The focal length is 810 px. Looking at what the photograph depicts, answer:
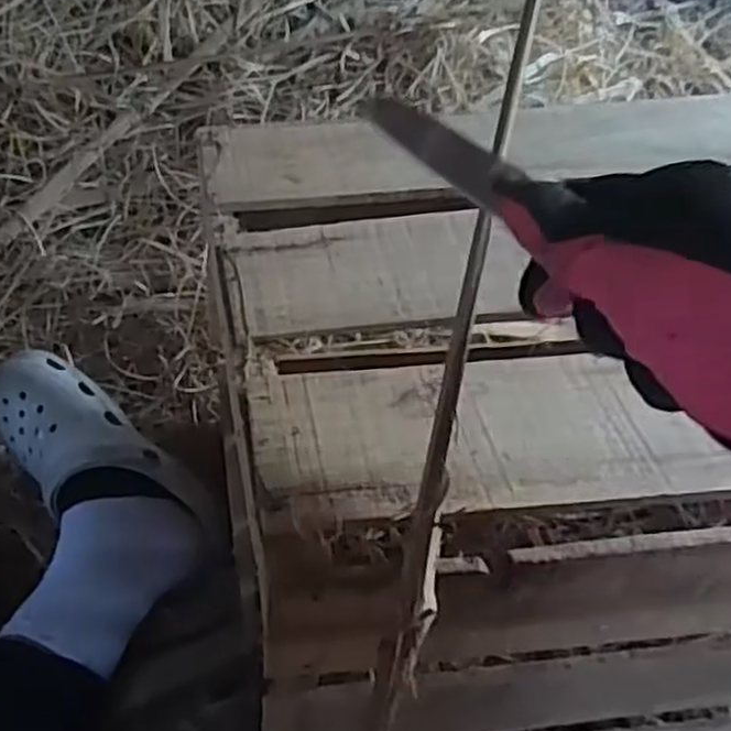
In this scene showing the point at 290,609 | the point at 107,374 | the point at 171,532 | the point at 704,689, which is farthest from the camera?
the point at 107,374

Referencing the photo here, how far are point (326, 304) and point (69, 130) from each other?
0.613 m

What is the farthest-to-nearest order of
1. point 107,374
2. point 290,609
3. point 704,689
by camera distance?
point 107,374 > point 704,689 > point 290,609

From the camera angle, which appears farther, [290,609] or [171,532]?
[171,532]

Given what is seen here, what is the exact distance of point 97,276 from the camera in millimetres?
848

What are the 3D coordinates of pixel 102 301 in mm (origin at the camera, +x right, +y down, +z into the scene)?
(-282, -69, 834)

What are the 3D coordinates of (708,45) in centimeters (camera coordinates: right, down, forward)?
(45.5, -43.6, 122.6)

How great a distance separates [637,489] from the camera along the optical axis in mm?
385

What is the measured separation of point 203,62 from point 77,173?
220 millimetres

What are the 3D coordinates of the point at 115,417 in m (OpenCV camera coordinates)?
(-0.230, 0.048, 0.714)

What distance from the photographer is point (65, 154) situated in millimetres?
892

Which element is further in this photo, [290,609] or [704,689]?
[704,689]

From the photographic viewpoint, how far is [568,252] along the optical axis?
308mm

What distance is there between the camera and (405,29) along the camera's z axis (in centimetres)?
102.8

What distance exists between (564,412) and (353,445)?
0.106 meters

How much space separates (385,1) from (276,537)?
0.892 meters

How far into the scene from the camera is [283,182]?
529 mm

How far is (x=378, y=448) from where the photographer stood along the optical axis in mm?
384

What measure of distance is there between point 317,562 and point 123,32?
832mm

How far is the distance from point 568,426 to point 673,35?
1.005m

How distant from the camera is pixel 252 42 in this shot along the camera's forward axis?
40.19 inches

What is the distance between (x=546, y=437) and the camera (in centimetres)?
40.3
